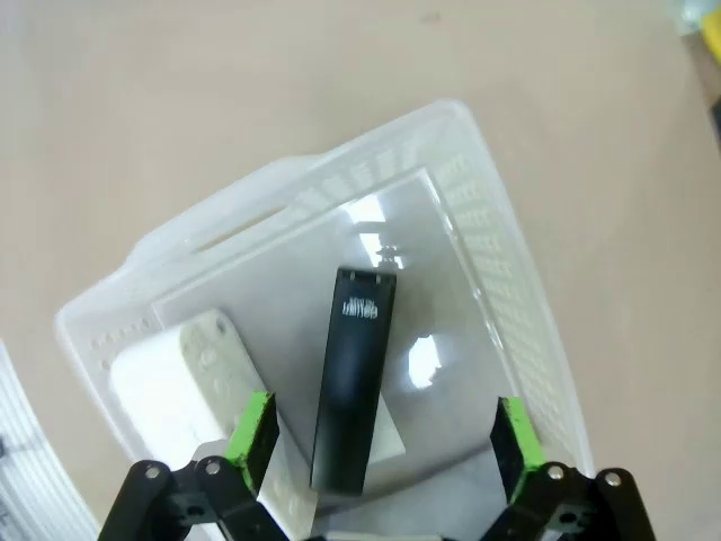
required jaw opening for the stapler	2.9 cm
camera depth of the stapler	19.2 cm
